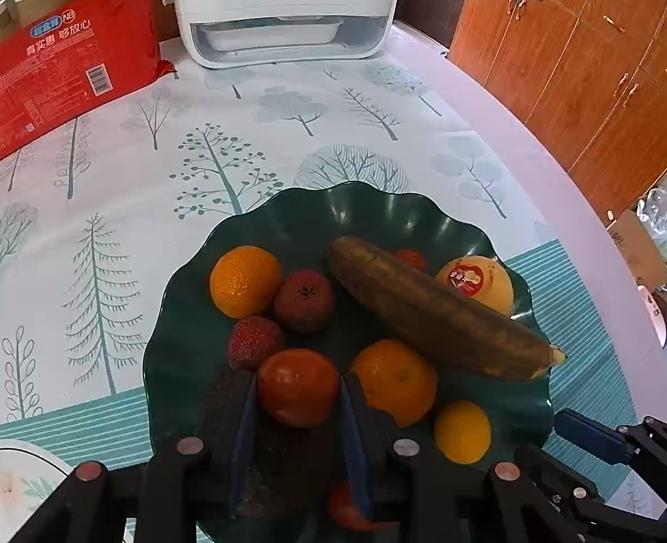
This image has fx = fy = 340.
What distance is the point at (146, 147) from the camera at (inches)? 10.4 in
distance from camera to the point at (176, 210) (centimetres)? 23.1 cm
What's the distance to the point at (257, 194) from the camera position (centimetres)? 24.6 cm
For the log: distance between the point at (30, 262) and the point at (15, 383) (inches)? 4.0 in
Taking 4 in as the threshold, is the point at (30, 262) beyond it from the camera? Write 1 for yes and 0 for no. 1
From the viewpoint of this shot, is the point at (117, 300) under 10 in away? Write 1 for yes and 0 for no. 1
